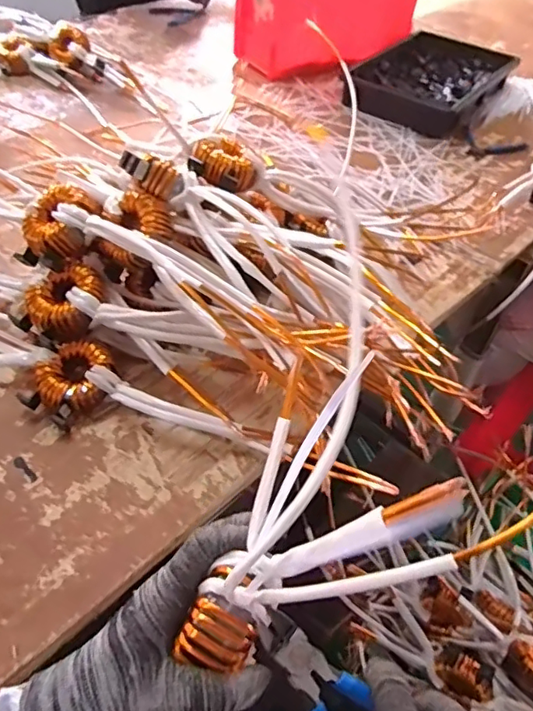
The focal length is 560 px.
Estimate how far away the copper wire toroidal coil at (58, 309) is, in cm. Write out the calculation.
Endpoints: (23, 298), (103, 298)
Actual size ≈ 8.3 cm
Size in pixels = 103 − 23 = 80 px
Distance = focal length × actual size ÷ size in pixels = 560 × 8.3 ÷ 80 = 58.1 cm
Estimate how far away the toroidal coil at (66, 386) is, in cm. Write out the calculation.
Endpoints: (99, 342), (32, 410)
Actual size ≈ 9.9 cm
Size in pixels = √((99 − 32)² + (410 − 342)²) = 95 px
Distance = focal length × actual size ÷ size in pixels = 560 × 9.9 ÷ 95 = 58.4 cm
